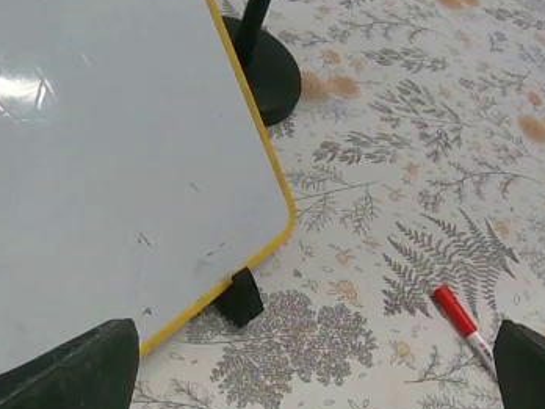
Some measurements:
### The board at (58, 168) gets reached by a sideways scan starting at the image centre if the scan goes which way, left or right?
left

### Should a hand pushing the red cap at (445, 298) toward the gripper rest on its left side, camera's view?
no

